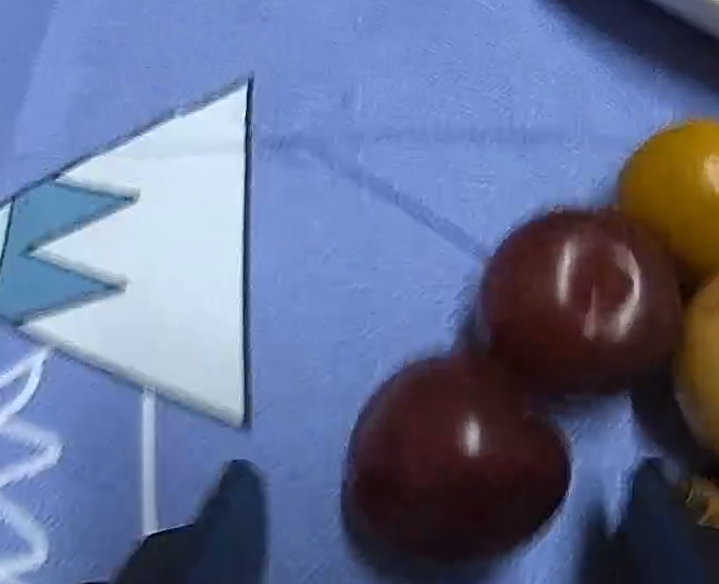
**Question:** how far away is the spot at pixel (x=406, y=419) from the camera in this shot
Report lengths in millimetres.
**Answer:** About 107 millimetres

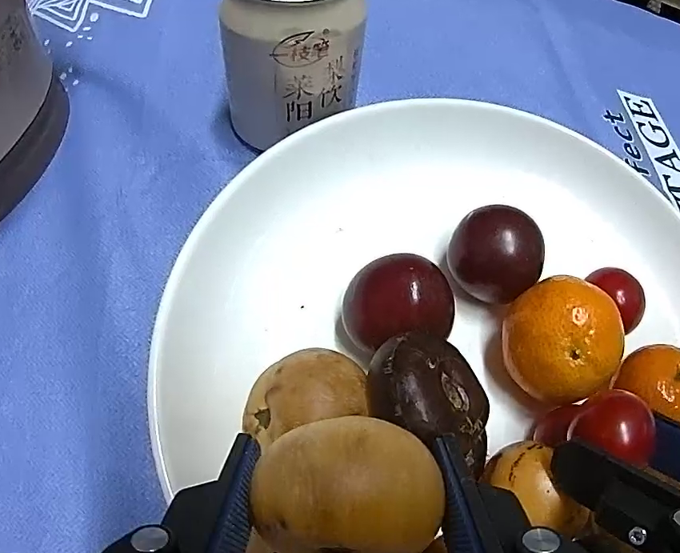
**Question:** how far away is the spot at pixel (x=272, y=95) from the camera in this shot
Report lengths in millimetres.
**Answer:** About 205 millimetres

